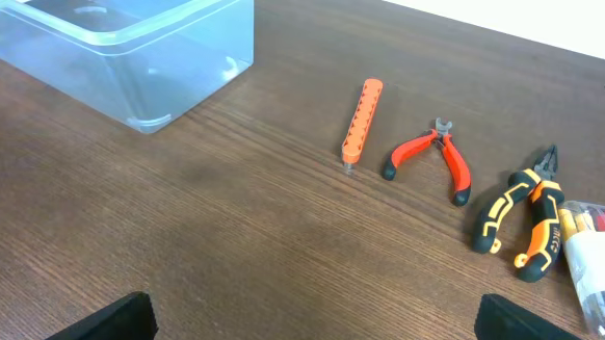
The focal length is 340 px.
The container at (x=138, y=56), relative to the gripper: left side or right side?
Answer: Left.
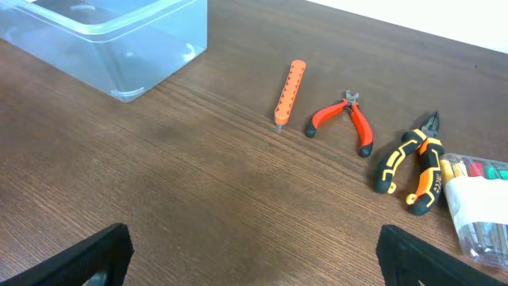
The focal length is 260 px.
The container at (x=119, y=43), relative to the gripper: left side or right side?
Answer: Left.
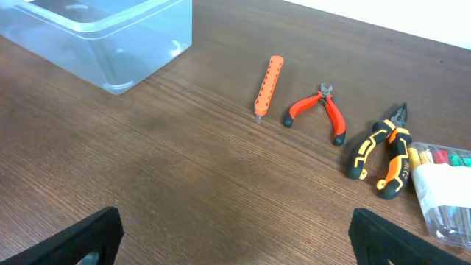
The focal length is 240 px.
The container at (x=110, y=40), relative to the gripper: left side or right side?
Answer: Left.
